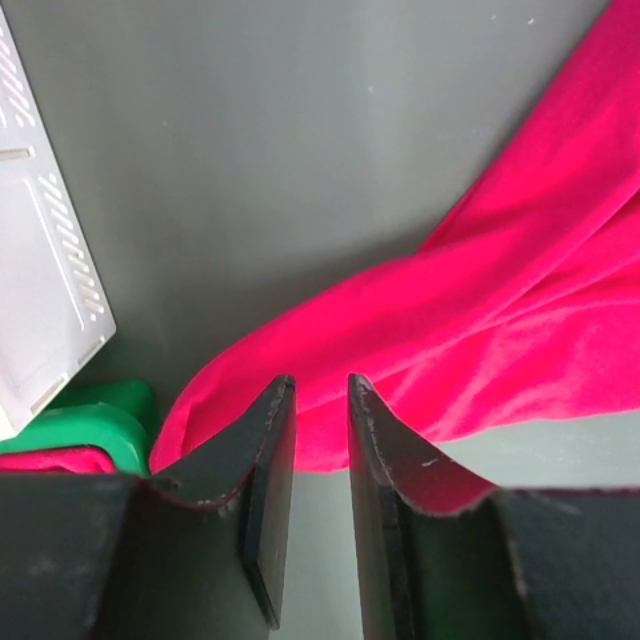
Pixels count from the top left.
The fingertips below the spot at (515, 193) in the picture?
yes
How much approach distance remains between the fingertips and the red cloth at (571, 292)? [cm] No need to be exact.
7
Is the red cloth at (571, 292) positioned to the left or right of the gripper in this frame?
right
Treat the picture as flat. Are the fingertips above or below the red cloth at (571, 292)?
below
